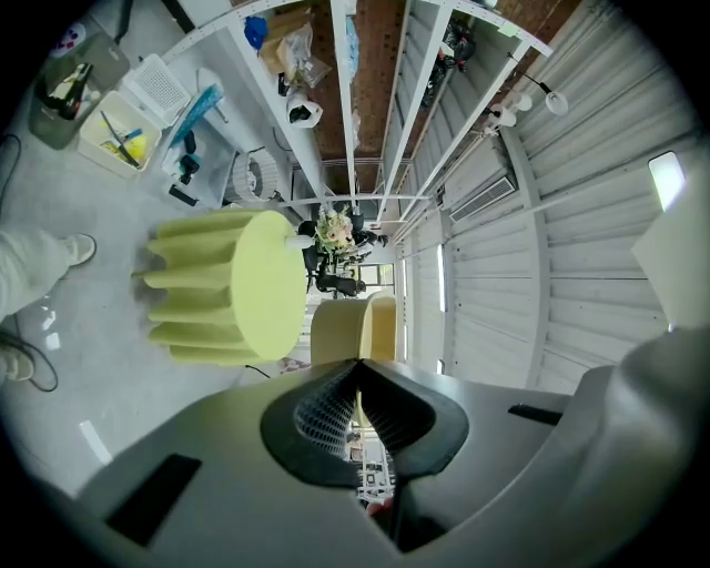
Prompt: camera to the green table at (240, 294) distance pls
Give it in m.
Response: 0.43 m

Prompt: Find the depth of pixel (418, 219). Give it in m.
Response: 4.04 m

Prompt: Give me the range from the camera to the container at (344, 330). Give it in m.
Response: 0.12 m

